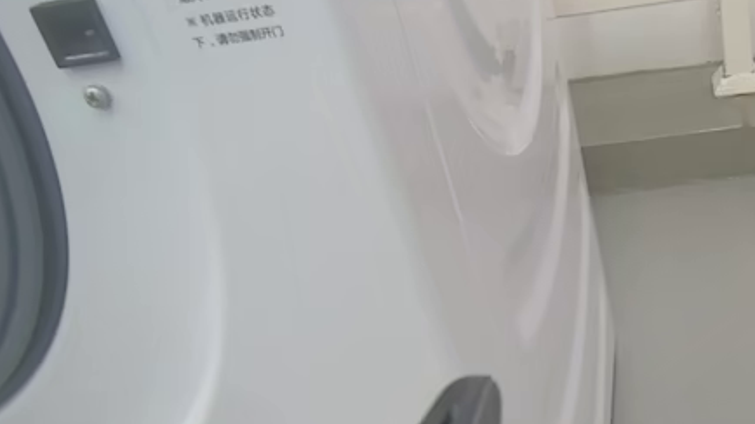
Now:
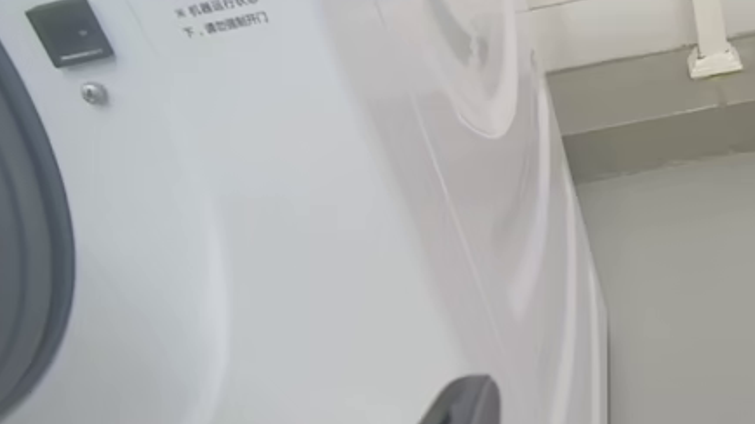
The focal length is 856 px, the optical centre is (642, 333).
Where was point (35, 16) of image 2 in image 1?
[39, 13]
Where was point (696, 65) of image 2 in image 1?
[721, 83]
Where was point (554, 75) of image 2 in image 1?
[576, 84]
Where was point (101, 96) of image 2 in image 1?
[104, 100]
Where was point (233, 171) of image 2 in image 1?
[238, 187]
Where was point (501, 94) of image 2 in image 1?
[523, 108]
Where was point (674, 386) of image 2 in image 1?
[679, 413]
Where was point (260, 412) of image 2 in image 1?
out of view
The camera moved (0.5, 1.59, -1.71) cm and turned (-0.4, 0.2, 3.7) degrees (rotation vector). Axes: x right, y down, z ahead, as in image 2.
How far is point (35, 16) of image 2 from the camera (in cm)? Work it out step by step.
In image 1: (39, 13)
Lens distortion: too large to triangulate
Depth by eye ≈ 29.4 cm
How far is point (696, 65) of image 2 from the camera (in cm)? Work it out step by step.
In image 1: (721, 83)
Lens distortion: small
Without the rotation = (721, 83) rotated by (0.4, -0.2, -3.7) degrees = (702, 72)
Parallax in y = 72 - 65 = 7 px, too small to triangulate
Depth by eye ≈ 120.9 cm
